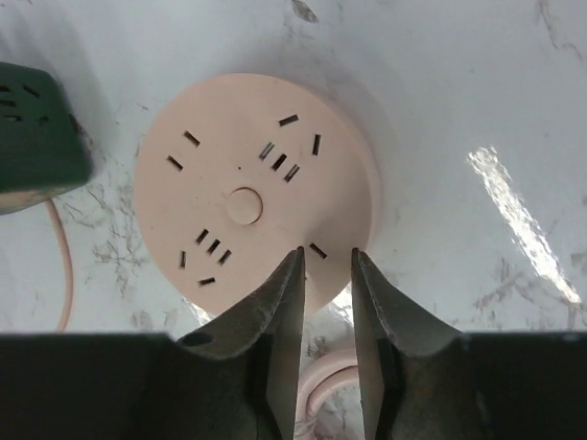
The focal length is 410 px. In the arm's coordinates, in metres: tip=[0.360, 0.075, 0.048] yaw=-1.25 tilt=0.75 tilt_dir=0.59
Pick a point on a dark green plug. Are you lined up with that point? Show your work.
Dark green plug: pixel (45, 163)
Spot straight below the gripper: (330, 256)
Error right in the picture ≈ -0.127 m
Error up in the picture ≈ 0.035 m
Picture right, in the arm's axes = (cos(yaw), sin(yaw)) = (cos(-1.25), sin(-1.25)) = (0.315, -0.949)
Picture up, in the arm's axes = (-sin(yaw), cos(yaw)) = (0.949, 0.315)
Move = error right × picture right + error up × picture up = -0.127 × (0.315, -0.949) + 0.035 × (0.949, 0.315) = (-0.007, 0.132) m
Target = tip + move = (0.360, 0.075) + (-0.007, 0.132) = (0.353, 0.207) m
Distance to move = √((-0.007)² + 0.132²) = 0.132 m
Lined up (within 0.02 m)? 0.132 ≥ 0.02, so no
